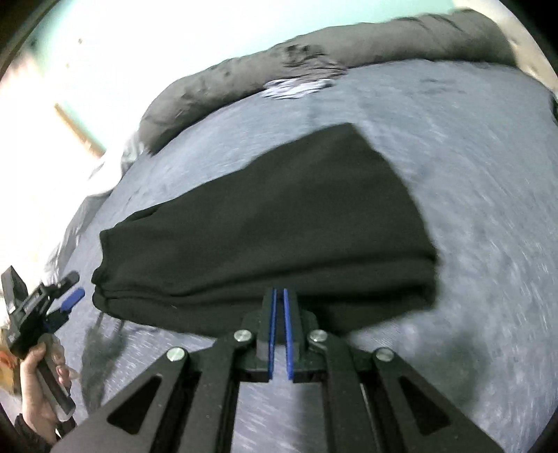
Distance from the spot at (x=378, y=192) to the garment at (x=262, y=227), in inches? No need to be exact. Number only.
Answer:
4
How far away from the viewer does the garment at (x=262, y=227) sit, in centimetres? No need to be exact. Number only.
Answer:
18
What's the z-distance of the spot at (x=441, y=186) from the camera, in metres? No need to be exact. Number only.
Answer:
0.17
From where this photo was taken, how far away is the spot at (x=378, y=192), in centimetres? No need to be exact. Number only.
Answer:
15
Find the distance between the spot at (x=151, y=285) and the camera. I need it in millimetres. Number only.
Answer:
199
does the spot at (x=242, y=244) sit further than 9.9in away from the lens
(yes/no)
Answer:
No
